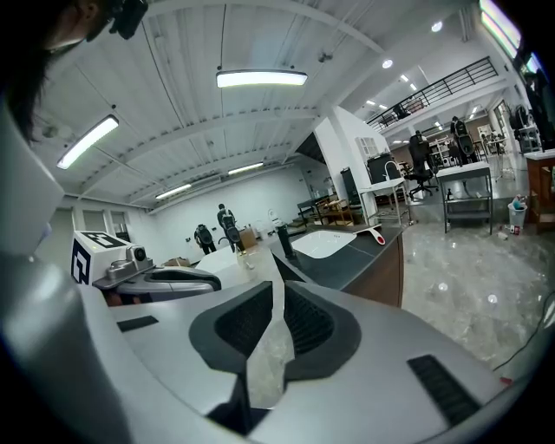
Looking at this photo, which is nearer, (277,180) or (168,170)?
(168,170)

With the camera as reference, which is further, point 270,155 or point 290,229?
point 290,229

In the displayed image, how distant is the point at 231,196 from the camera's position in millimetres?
5078

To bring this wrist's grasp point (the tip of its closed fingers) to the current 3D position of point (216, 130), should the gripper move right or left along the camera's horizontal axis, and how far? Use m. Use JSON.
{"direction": "left", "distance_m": 1.289}

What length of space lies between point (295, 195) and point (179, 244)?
5348 mm

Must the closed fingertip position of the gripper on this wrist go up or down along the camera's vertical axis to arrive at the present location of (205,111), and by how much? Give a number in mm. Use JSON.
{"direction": "up", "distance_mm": 1833}

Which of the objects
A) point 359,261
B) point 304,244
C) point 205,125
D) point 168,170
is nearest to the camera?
point 359,261

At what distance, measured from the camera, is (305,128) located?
3.14m

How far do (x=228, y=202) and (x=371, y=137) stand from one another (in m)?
5.91

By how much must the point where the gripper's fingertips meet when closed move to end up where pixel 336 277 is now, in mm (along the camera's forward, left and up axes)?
(290, -200, -145)

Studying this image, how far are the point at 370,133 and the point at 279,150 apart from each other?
342.8cm

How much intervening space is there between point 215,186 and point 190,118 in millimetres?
3221

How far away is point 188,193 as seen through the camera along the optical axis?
176.69 inches

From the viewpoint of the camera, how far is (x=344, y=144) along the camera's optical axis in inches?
92.52

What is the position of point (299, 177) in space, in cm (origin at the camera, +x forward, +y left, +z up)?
(584.2, -93.7, 190.4)

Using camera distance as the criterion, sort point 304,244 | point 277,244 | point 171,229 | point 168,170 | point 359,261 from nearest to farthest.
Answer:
point 359,261
point 304,244
point 277,244
point 168,170
point 171,229

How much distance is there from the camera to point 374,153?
3.54 metres

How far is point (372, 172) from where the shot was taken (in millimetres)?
2421

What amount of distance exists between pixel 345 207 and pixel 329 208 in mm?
514

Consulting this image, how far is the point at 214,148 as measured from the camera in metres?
2.91

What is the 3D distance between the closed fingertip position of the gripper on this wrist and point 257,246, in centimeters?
443.2

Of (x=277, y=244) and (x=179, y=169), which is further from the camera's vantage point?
(x=179, y=169)

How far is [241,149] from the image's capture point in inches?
139.24

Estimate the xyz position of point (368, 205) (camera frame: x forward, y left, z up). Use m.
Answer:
(2.348, -1.792, 0.274)

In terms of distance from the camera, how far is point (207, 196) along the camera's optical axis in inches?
190.10

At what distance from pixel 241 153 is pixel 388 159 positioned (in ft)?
12.63

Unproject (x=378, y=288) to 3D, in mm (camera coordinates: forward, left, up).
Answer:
(433, -414, -291)
